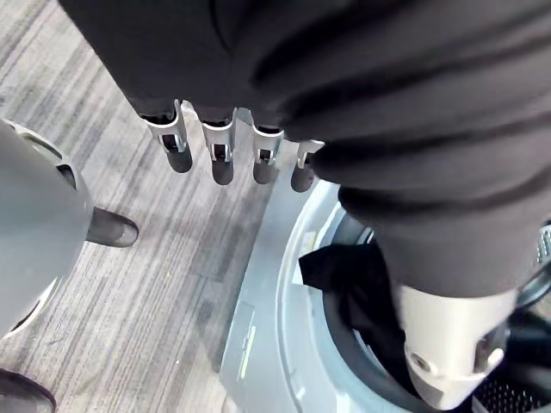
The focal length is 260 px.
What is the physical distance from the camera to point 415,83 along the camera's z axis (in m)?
0.051

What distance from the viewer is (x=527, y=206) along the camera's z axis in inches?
2.93

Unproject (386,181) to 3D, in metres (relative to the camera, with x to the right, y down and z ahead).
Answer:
(0.028, -0.009, 0.070)

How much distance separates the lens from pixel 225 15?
59 mm

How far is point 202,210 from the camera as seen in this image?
0.619 metres

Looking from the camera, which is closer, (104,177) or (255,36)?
(255,36)

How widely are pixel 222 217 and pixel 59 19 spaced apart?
540mm

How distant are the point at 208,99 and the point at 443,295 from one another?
11.8cm

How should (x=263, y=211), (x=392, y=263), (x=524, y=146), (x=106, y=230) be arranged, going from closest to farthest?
1. (x=524, y=146)
2. (x=392, y=263)
3. (x=106, y=230)
4. (x=263, y=211)

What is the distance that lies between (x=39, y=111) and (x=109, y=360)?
1.687 feet

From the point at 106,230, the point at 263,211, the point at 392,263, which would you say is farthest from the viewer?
the point at 263,211

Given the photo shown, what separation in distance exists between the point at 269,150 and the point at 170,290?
51.3 centimetres

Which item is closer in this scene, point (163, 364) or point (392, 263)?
point (392, 263)

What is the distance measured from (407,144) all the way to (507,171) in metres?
0.028

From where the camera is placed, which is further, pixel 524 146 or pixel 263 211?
pixel 263 211

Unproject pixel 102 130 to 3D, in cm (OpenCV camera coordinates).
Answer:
(-38.3, -17.9, 55.0)

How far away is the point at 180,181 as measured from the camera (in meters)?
0.606

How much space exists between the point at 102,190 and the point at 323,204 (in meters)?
0.461

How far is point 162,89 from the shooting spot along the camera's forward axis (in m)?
0.087

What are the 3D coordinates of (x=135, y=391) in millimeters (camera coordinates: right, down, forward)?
(-301, 359, 530)

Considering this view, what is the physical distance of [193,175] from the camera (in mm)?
618

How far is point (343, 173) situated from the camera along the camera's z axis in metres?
0.079

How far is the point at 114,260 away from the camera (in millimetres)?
539
